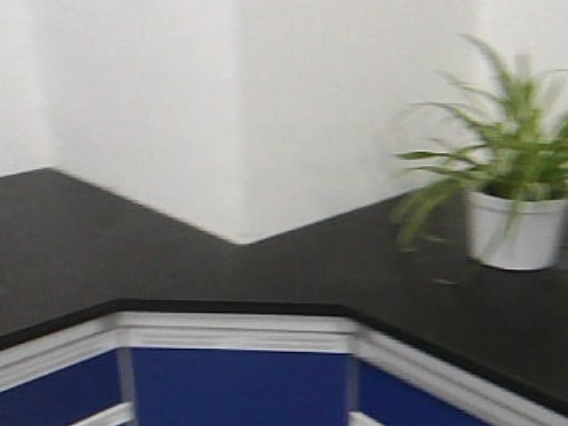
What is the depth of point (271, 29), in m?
1.391
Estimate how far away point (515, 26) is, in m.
1.650
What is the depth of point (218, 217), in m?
1.430
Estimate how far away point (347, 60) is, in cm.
155.0
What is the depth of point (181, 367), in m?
1.321
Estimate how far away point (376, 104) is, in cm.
163.6
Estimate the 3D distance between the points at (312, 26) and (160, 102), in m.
0.311
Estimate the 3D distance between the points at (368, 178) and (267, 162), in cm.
29.7
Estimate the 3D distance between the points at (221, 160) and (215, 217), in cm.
10.2
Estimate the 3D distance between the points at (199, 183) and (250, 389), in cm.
38.1
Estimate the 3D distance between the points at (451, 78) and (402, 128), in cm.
17.6
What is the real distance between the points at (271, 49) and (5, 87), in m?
0.751
